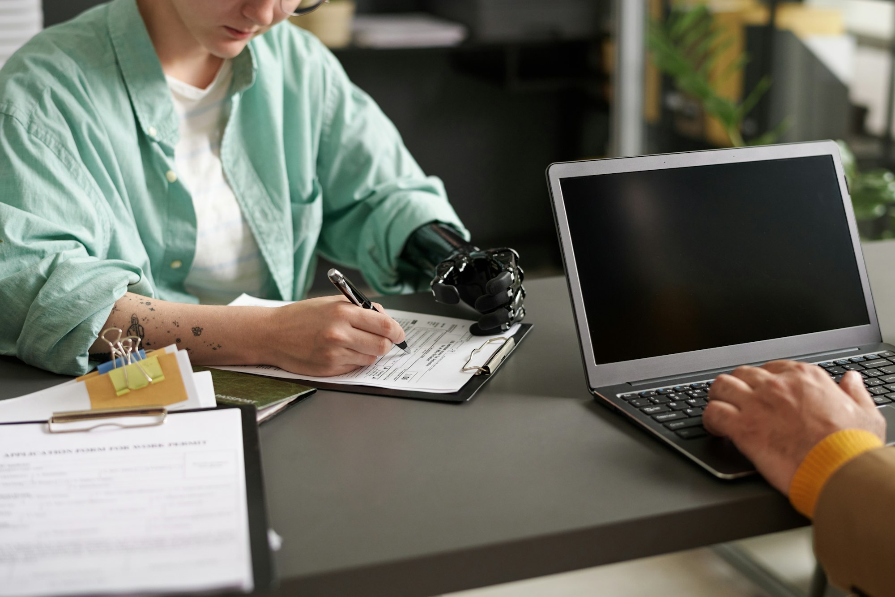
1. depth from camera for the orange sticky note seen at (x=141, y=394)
Roughly 106.0 centimetres
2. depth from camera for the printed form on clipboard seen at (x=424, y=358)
Roughly 118.3 centimetres
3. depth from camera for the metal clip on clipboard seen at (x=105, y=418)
Roughly 102.5 centimetres
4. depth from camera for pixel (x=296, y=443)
Roughly 103.5 centimetres
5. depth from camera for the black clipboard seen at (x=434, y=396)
Roughly 110.1 centimetres
